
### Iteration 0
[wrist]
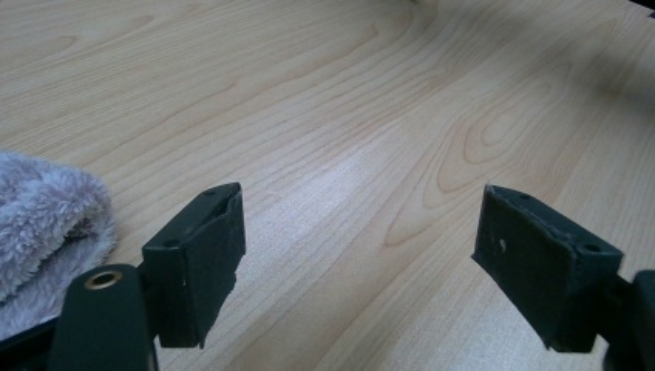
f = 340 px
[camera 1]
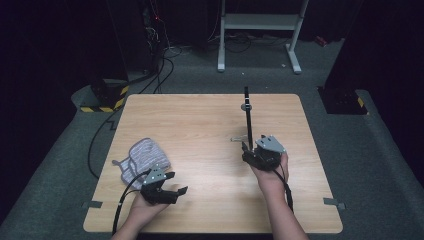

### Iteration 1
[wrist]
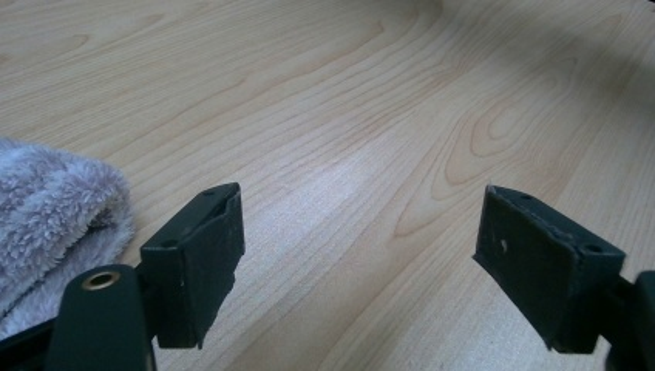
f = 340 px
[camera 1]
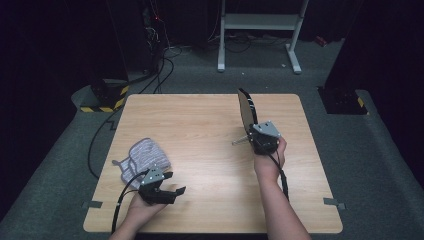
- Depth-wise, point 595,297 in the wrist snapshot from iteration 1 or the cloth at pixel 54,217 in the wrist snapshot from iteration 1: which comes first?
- Point 595,297 in the wrist snapshot from iteration 1
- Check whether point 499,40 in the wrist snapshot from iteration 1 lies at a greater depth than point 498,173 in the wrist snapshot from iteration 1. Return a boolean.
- True
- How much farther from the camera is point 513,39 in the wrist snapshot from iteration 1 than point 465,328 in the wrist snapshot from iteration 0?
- 6.1 inches
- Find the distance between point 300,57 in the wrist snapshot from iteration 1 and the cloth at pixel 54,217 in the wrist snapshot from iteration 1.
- 6.7 inches
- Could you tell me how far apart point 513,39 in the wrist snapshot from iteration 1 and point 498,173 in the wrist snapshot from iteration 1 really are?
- 6.6 inches
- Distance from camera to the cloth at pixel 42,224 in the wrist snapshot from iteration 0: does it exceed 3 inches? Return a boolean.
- True
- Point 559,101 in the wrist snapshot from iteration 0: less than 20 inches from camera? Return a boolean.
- True
